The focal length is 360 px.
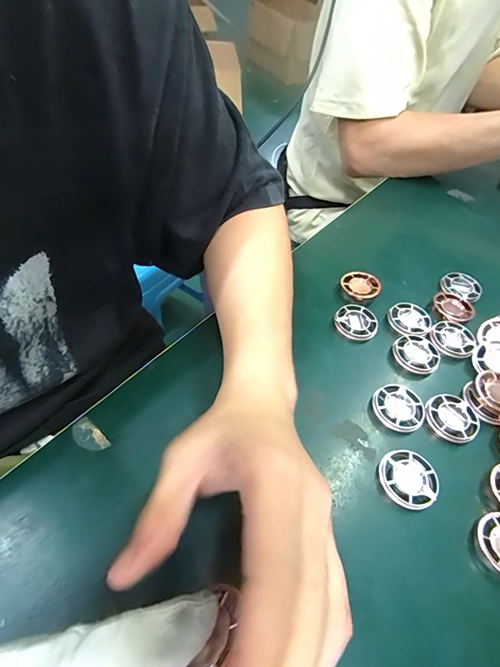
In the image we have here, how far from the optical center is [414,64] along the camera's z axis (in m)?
0.49

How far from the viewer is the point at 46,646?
0.12 m

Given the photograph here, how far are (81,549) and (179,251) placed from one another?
24.9 centimetres

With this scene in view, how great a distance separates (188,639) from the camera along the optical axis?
0.13m

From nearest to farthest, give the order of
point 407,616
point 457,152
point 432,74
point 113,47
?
1. point 113,47
2. point 407,616
3. point 457,152
4. point 432,74

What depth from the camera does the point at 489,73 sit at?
0.71 metres

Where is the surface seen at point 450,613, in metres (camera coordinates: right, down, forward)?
(0.122, 0.171, 0.218)

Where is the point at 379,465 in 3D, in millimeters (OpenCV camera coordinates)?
(93, 95, 259)

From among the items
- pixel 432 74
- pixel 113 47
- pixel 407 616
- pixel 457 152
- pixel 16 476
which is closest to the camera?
pixel 113 47

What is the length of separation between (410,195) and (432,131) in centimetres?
7.9

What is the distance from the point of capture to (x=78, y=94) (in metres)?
0.20

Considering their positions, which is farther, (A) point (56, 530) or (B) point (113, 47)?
(A) point (56, 530)

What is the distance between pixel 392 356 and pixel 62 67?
1.017 ft

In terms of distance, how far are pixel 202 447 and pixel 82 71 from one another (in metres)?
0.21

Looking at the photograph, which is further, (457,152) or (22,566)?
(457,152)

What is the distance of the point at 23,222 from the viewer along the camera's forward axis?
0.776 feet

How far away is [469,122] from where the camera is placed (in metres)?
0.47

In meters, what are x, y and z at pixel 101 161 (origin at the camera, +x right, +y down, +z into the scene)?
(-0.099, -0.114, 0.240)

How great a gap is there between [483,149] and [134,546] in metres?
0.58

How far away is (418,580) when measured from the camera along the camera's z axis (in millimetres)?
227

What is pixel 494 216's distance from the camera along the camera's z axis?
19.83 inches

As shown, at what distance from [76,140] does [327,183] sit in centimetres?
55.9

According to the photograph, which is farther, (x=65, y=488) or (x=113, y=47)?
(x=65, y=488)
